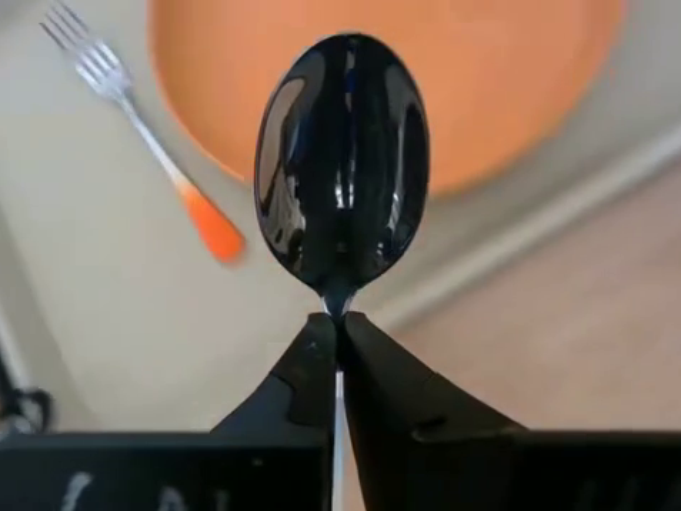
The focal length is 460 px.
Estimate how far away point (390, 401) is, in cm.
6.6
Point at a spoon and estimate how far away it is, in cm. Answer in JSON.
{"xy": [341, 157], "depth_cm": 10.1}
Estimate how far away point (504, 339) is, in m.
0.256
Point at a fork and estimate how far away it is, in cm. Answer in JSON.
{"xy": [142, 122], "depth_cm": 32.0}
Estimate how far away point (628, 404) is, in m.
0.239
